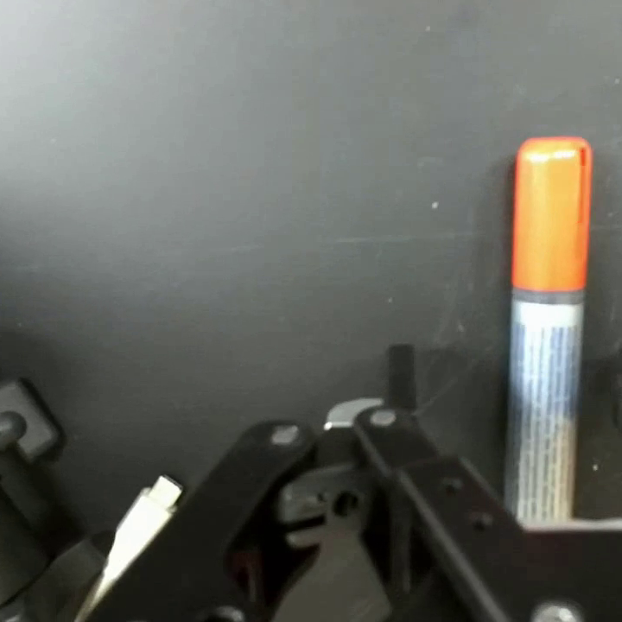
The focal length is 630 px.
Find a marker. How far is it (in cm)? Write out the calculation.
Pixel: (554, 158)
Endpoints: (511, 328), (581, 331)
Size in pixels = √((581 - 511)² + (331 - 328)²) = 70 px
Physical size ≈ 1.8 cm
Distance from the camera = focal length × physical size / size in pixels = 630 × 1.8 / 70 = 16.2 cm
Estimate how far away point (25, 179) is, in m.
0.171
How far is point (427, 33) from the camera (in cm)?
15.8
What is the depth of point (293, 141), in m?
0.165
